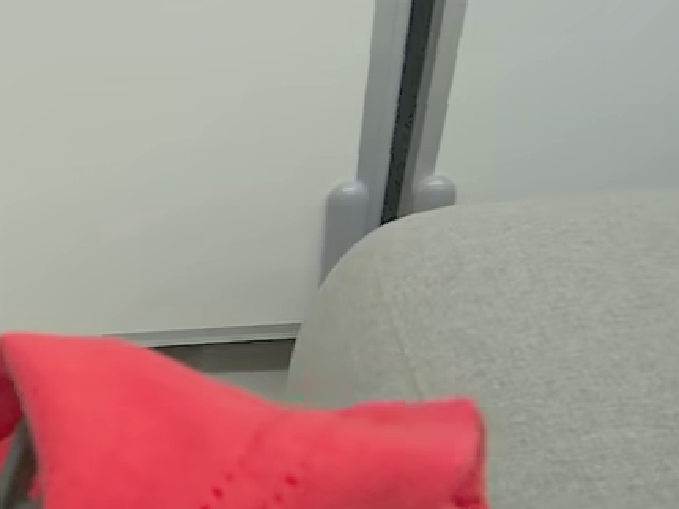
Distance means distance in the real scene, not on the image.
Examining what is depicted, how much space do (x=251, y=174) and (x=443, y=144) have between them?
178 mm

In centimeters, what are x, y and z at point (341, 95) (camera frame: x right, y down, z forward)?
(-0.3, -13.9, 73.7)

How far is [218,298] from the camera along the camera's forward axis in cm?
81.5

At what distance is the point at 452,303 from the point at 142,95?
392 millimetres

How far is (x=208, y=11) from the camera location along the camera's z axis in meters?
0.67

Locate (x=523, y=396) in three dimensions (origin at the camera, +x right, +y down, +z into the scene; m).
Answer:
(0.074, 0.061, 0.352)

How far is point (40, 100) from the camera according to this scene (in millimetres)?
666

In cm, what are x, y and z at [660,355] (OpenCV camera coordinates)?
(12.9, 4.4, 36.7)

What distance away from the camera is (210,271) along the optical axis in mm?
797

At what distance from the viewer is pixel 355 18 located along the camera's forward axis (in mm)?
707

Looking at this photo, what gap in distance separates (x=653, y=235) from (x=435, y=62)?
0.33 m

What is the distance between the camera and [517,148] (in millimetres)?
809

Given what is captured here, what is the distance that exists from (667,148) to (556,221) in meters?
0.40

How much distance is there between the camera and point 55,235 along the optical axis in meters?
0.73

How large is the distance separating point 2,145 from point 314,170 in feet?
0.97

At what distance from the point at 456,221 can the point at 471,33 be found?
0.29m

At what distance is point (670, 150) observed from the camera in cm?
84.2

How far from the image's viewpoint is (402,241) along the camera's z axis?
49.1 centimetres
